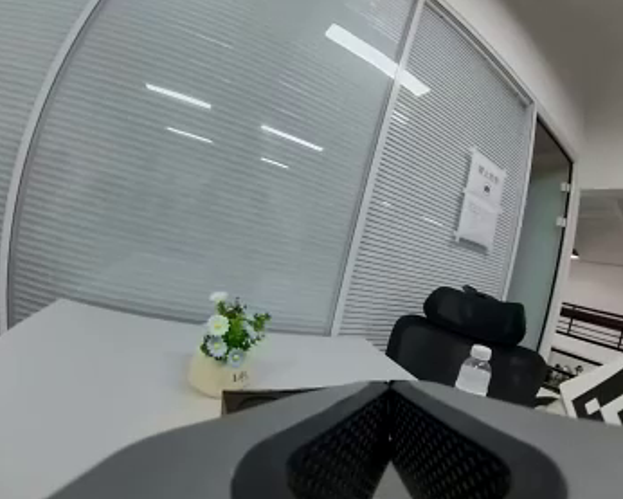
farther item, the point at [179, 418] vs the point at [568, 391]	the point at [179, 418]
nearest pick (the point at [337, 267], the point at [580, 31])	the point at [337, 267]
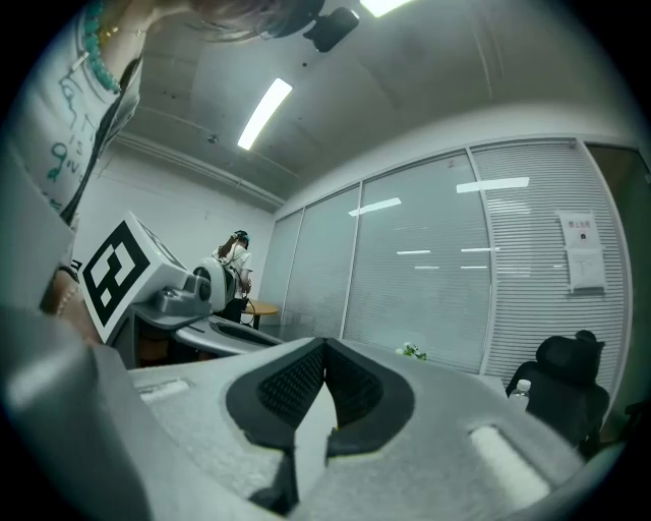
farther item, the point at [260, 328] vs the point at [368, 136]	the point at [260, 328]
nearest pick (the point at [386, 261], the point at [410, 268])	the point at [410, 268]
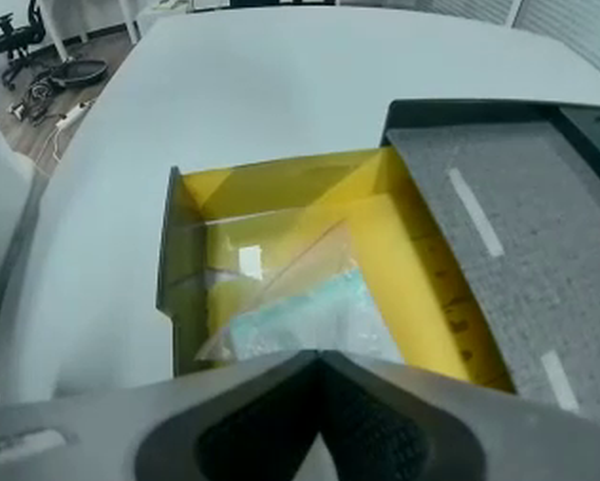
farther item, the point at [454, 75] vs the point at [228, 135]	the point at [454, 75]
nearest pick (the point at [562, 238], the point at [97, 120])	the point at [562, 238]
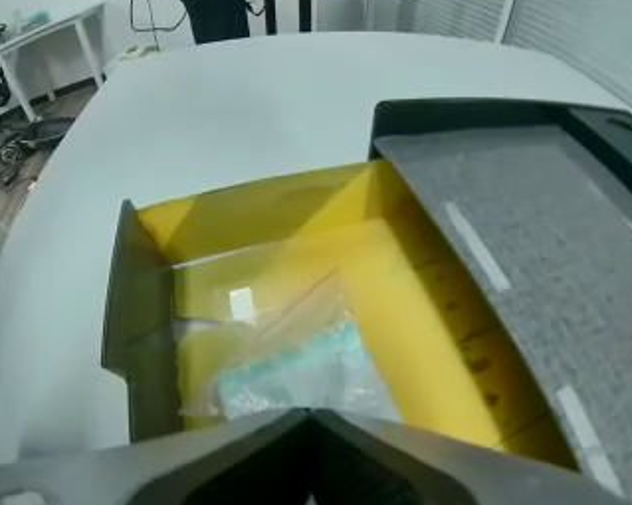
farther item, the point at [448, 418] vs the point at [159, 44]	the point at [159, 44]
nearest pick (the point at [74, 260], the point at [500, 339])	the point at [500, 339]
